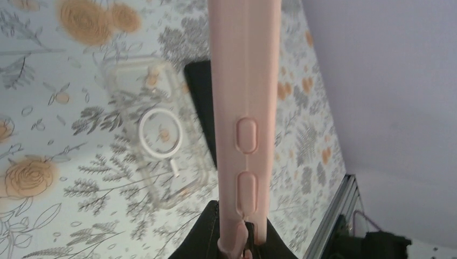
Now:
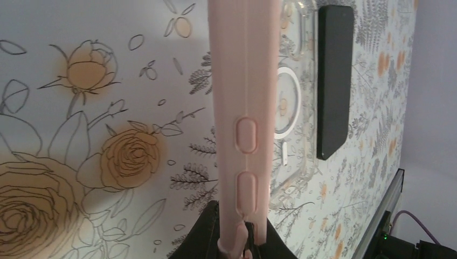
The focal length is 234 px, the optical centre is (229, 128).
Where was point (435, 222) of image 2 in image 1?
[395, 216]
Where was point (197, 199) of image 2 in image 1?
[90, 204]
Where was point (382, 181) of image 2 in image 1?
[324, 186]
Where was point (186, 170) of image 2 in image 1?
[77, 184]
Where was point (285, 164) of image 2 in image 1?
[177, 176]
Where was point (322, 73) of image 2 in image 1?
[199, 107]
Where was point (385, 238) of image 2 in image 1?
[338, 238]
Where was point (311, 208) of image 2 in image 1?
hidden
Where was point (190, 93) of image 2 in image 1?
[73, 134]
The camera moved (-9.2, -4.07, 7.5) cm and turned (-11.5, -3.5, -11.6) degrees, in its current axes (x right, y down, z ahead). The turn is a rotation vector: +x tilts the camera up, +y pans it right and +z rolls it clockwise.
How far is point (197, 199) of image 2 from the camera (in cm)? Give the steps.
Same point in image 1: (90, 204)
Lens distortion: small
With the camera's turn undone = (90, 204) rotated by (11.5, 3.5, 11.6) degrees = (106, 128)
Disparity in x = 106 - 197 = -91 px
Pixels from centre = 106 - 229 = -123 px
Depth = (focal length * move right - pixels from centre * move ahead) / disparity = (234 * (-9.2) - (-123) * 7.5) / (-91) = (-2152.8 - (-922.5)) / (-91) = -1230.3 / (-91) = 13.5 cm
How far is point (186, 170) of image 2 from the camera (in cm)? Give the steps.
Same point in image 1: (77, 184)
Lens distortion: small
With the camera's turn undone = (77, 184) rotated by (11.5, 3.5, 11.6) degrees = (95, 107)
Disparity in x = 95 - 186 = -91 px
Pixels from centre = 95 - 229 = -134 px
Depth = (focal length * move right - pixels from centre * move ahead) / disparity = (234 * (-9.2) - (-134) * 7.5) / (-91) = (-2152.8 - (-1005)) / (-91) = -1147.8 / (-91) = 12.6 cm
